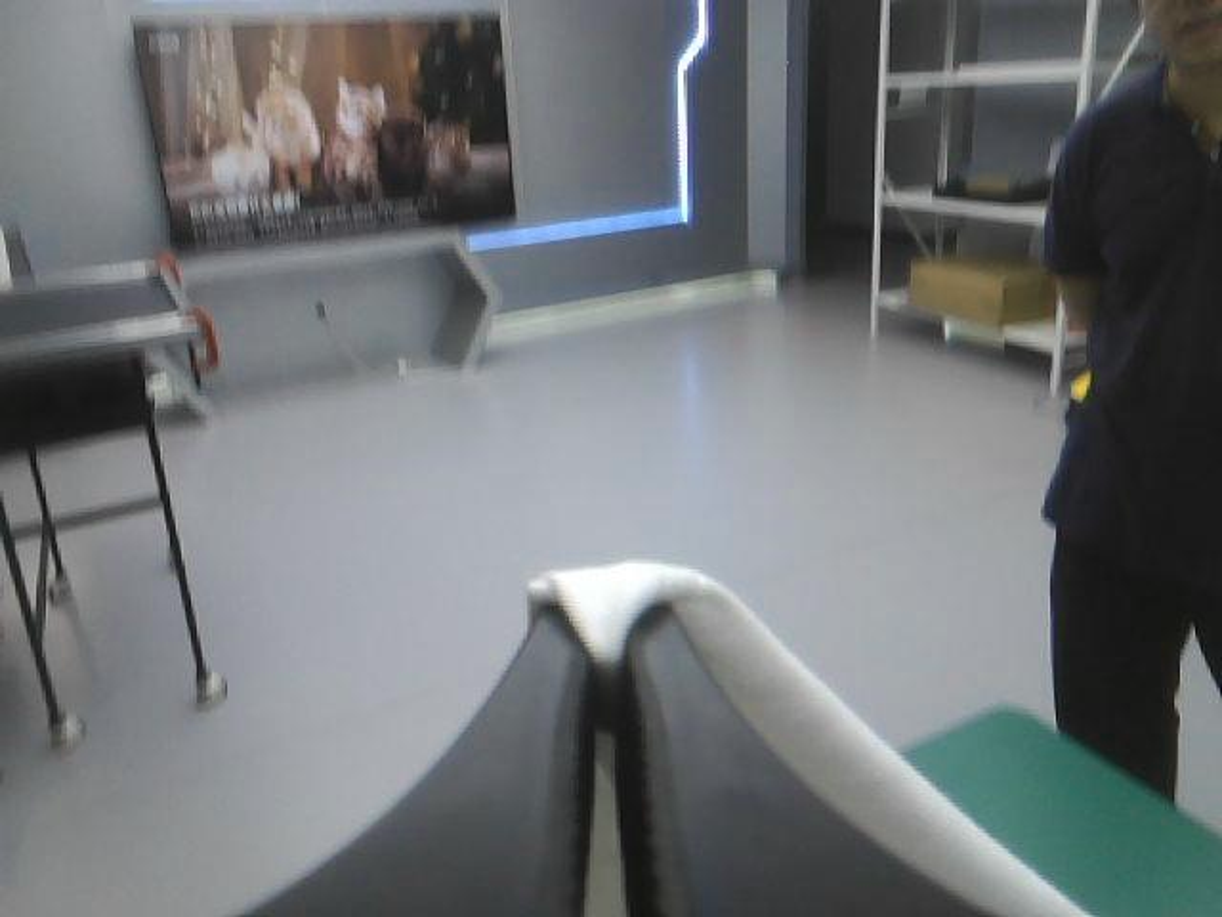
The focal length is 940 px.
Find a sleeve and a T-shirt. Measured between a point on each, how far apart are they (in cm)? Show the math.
Sleeve: at (1072, 237), depth ≈ 110.6 cm
T-shirt: at (1135, 214), depth ≈ 100.8 cm
Offset across the image ≈ 1.9 cm
Depth offset = 110.6 − 100.8 = 9.8 cm
Straight-line distance = √(offset across the image² + depth offset²) = √(1.9² + 9.8²) = 10.0 cm
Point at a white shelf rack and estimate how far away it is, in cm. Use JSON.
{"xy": [1051, 335], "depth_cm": 450.3}
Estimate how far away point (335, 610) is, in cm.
286.8
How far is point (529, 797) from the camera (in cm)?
7.3
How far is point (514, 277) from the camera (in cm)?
564.6
